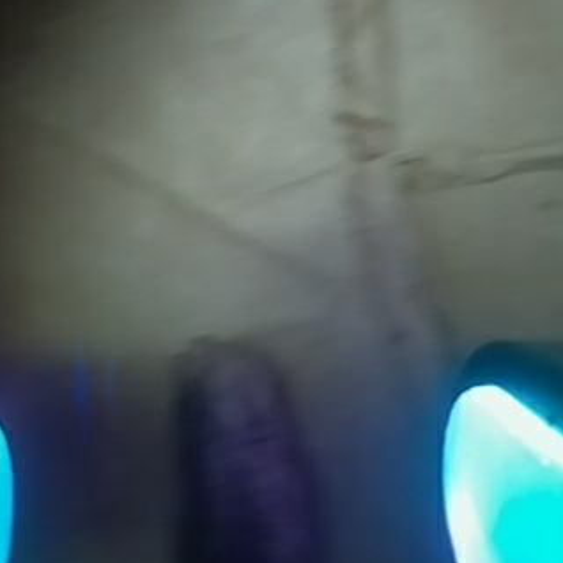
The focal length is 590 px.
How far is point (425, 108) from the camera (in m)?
0.085
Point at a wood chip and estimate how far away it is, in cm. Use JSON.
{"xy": [252, 475], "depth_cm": 8.8}
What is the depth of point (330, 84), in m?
0.085
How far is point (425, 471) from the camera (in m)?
0.084
